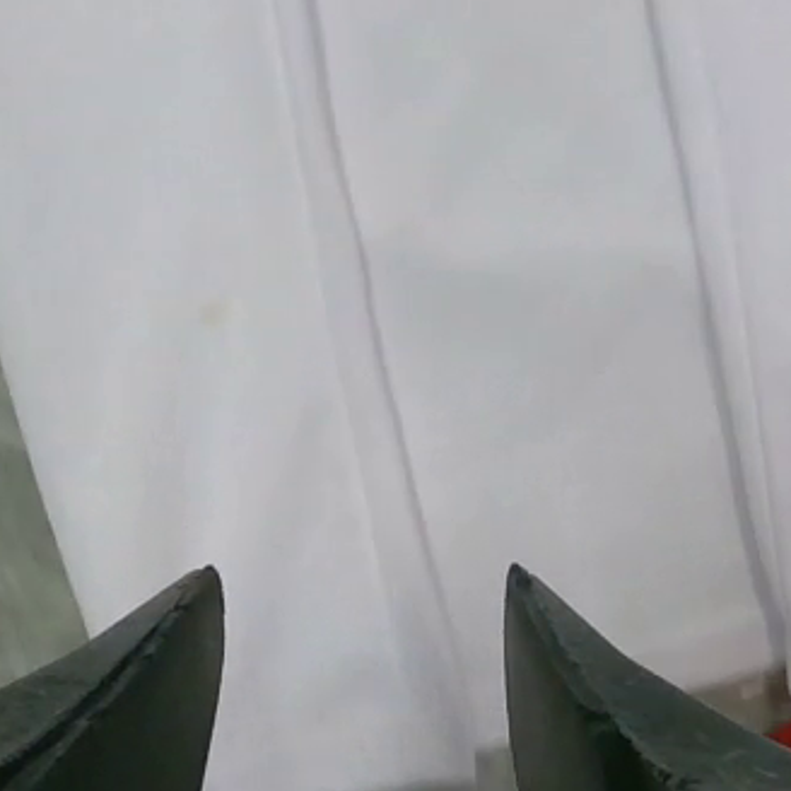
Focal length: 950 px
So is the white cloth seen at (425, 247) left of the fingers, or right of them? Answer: right
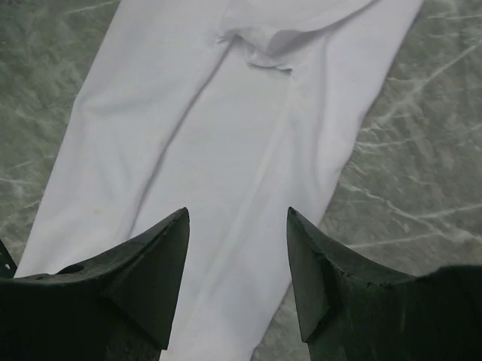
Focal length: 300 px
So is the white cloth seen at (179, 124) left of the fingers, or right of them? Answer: left
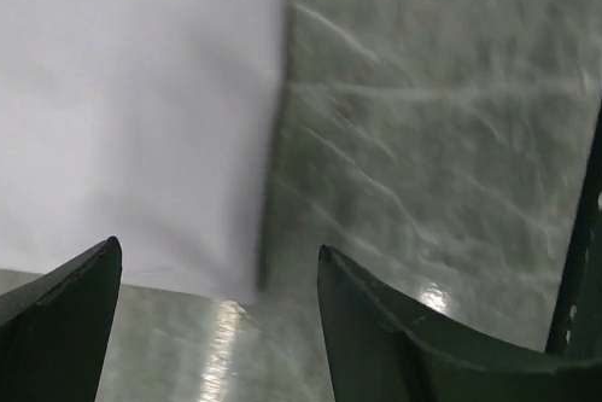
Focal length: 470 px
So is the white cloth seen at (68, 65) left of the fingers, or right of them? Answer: left
